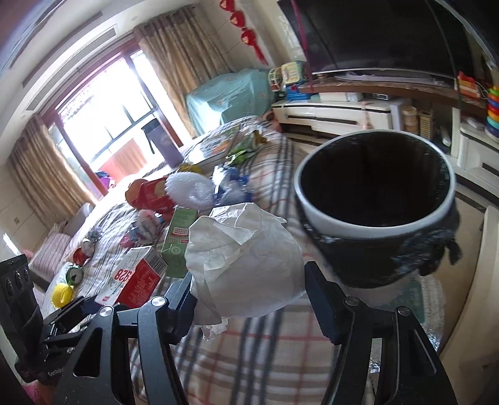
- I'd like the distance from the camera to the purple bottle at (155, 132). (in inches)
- 21.3 in
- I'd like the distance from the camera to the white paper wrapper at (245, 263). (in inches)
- 3.5 in
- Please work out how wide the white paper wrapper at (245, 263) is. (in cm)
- 6.0 cm
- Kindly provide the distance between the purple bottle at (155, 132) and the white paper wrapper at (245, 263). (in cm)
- 62.9 cm
